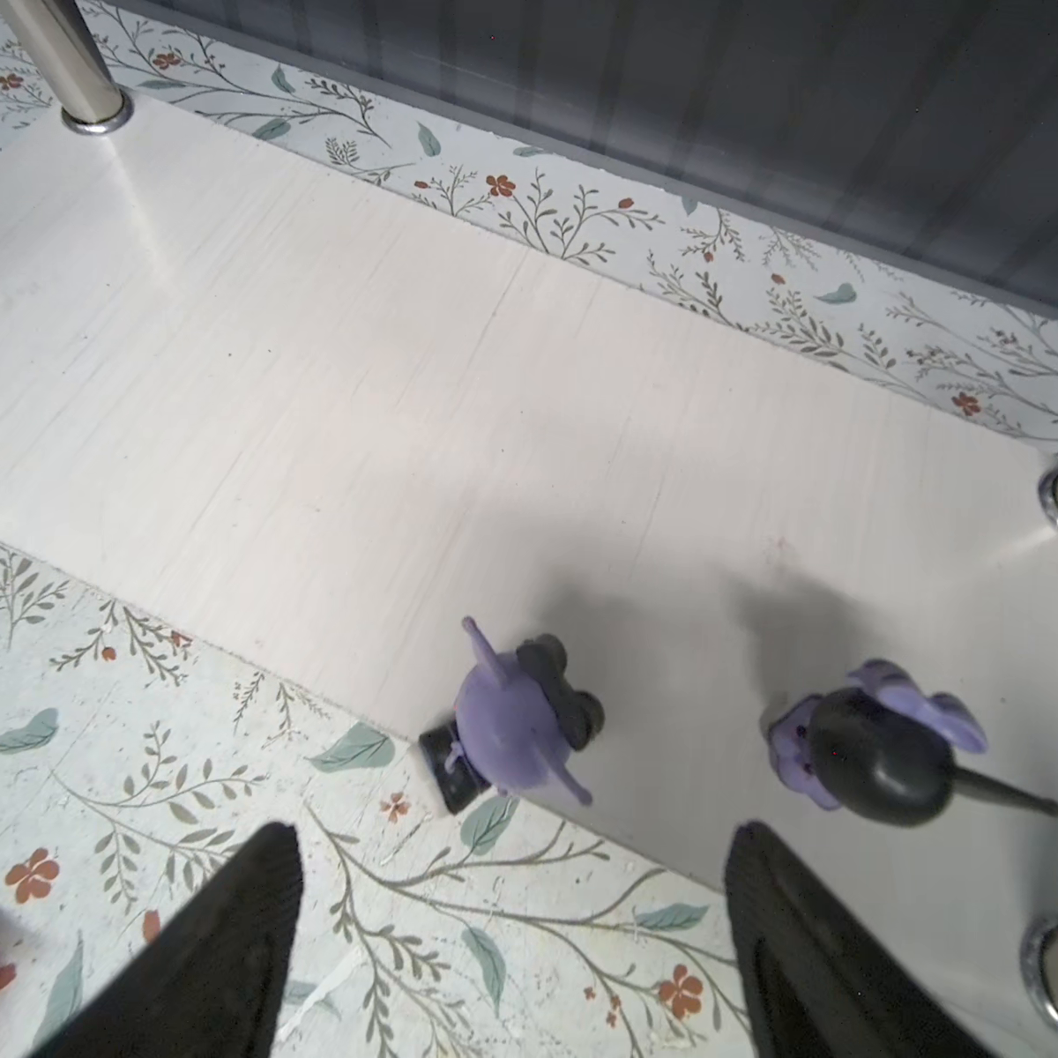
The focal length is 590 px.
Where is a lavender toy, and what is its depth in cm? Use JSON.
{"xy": [862, 747], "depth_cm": 15.3}
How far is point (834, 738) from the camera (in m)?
0.16
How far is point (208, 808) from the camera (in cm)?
23.2
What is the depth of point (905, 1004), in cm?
5.9
